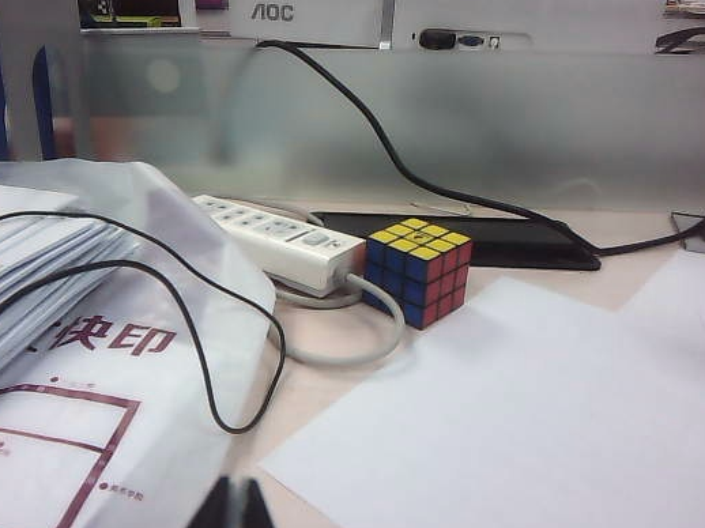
1. you're the gripper. is the power strip at (275, 241) less than 9 inches from your fingertips? Return a boolean.
False
2. How far does the hand have to reach forward to get level with the plastic bag at (19, 366)? Round it. Use a full sentence.
The approach depth from the fingertips to the plastic bag at (19, 366) is about 9 inches.
3. Does aligning the hand with the plastic bag at (19, 366) involve moving right? Return a boolean.
False
